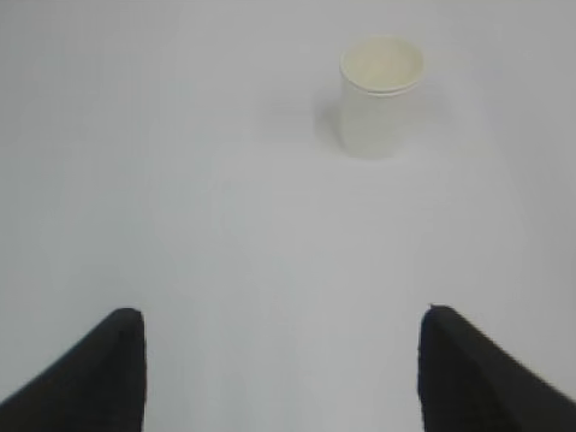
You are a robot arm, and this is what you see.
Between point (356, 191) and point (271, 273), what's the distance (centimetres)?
About 10.8 centimeters

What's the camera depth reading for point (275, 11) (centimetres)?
About 66.4 centimeters

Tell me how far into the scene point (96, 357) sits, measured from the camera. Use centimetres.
About 9.7 centimeters

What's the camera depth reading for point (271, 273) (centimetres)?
About 44.0 centimeters

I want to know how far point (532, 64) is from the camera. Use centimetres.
About 60.7 centimeters

